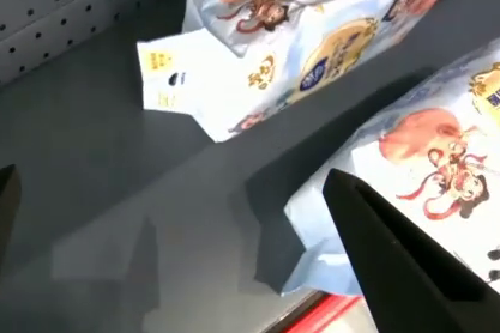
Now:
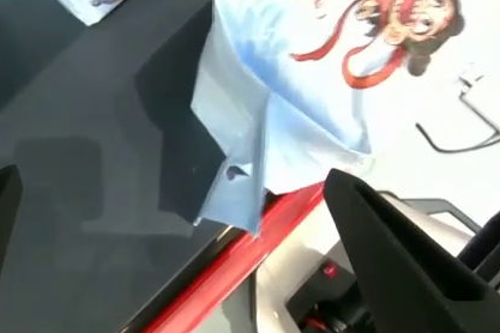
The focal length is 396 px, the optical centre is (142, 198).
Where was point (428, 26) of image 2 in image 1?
[471, 194]
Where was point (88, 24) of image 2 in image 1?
[215, 141]
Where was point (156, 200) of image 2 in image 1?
[253, 271]
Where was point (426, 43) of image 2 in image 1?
[469, 202]
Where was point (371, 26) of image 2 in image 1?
[440, 188]
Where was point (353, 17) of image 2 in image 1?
[430, 181]
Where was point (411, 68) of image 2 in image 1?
[462, 214]
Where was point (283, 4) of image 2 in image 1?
[392, 166]
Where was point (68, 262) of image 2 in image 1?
[182, 309]
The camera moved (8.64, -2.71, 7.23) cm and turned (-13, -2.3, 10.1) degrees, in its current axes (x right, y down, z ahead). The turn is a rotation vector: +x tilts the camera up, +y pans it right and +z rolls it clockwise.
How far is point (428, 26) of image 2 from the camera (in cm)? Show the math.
Match in image 1: (471, 194)
Lens distortion: too large to triangulate
Depth by eye ≈ 10.5 cm
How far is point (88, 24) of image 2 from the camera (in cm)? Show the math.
Match in image 1: (215, 141)
Lens distortion: small
Without the rotation = (215, 141) rotated by (13, 2.3, -10.1) degrees = (217, 29)
Shift in x = 217 - 88 = 129 px
Pixels from centre = 217 - 142 = 75 px
Depth = (focal length · move right - pixels from centre · move ahead) / shift = (396 · 8.64 - 75 · 7.23) / 129 = (3421.44 - 542.25) / 129 = 2879.19 / 129 = 22.3 cm
